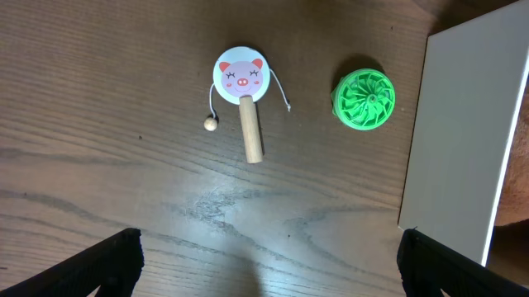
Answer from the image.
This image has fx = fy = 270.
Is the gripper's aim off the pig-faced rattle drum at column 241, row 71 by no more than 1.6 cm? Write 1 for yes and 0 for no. 0
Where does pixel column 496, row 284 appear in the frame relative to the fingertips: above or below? Below
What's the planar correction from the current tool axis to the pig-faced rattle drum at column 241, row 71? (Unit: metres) Left 0.021 m and up 0.030 m
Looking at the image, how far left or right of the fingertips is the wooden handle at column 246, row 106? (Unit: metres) Left 0.017 m
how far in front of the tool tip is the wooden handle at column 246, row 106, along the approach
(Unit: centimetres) 15.6 cm
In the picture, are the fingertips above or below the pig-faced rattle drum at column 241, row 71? Below
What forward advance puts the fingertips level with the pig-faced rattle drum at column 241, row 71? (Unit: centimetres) 16.8 cm
